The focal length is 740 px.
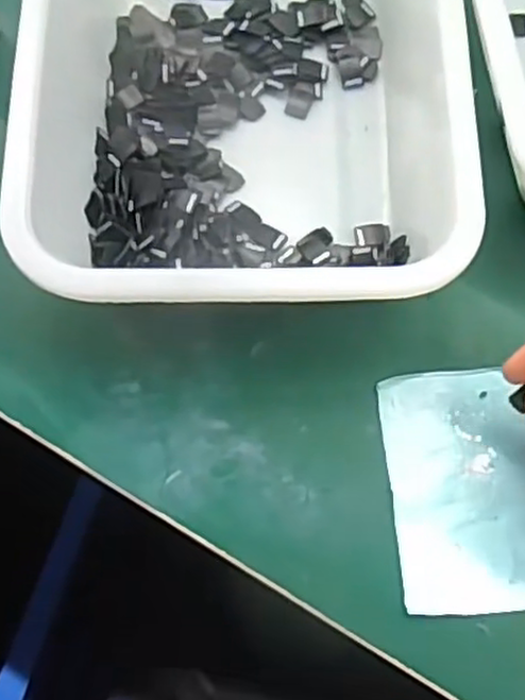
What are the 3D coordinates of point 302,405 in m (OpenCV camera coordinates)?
(0.018, 0.024, 0.322)

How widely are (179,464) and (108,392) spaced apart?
4.4cm

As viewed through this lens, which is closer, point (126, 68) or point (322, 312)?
point (322, 312)

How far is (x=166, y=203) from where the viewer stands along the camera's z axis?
0.341 meters

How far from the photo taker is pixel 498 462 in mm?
310

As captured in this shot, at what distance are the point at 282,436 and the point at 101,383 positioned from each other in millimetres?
82

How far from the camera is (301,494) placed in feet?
1.016

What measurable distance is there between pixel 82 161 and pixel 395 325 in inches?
6.30

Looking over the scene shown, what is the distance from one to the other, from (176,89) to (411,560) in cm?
24.7

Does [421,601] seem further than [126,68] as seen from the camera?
No

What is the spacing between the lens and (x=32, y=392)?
1.073ft

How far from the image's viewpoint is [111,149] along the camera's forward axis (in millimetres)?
359

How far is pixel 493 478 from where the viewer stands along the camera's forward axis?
1.008ft

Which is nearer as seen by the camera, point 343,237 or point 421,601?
point 421,601

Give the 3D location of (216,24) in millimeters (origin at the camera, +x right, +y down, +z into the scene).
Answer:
(-23, -167, 391)

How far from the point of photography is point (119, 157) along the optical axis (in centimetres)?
35.8

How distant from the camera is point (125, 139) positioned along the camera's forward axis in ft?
1.180

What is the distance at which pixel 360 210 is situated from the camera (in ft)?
1.163

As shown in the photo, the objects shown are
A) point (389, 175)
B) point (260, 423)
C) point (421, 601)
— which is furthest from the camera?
point (389, 175)

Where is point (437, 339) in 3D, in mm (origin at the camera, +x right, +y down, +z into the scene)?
(79, -5, 331)

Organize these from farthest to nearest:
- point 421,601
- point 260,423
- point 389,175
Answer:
1. point 389,175
2. point 260,423
3. point 421,601

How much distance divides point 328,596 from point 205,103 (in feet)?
0.787

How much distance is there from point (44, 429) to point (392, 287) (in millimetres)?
160
